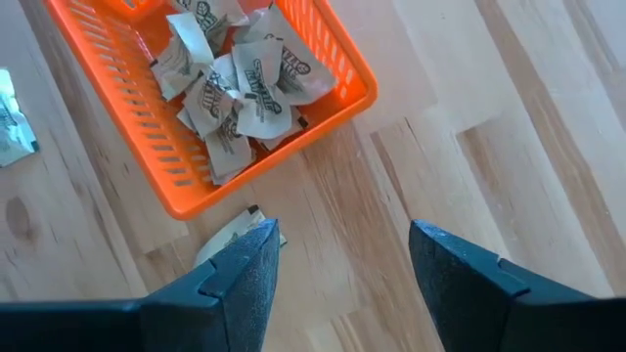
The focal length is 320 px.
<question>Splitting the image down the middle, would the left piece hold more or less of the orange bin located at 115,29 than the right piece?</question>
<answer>More</answer>
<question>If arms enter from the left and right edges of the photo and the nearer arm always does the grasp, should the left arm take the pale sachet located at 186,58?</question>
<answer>Yes</answer>
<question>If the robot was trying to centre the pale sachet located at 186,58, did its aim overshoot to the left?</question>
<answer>No</answer>
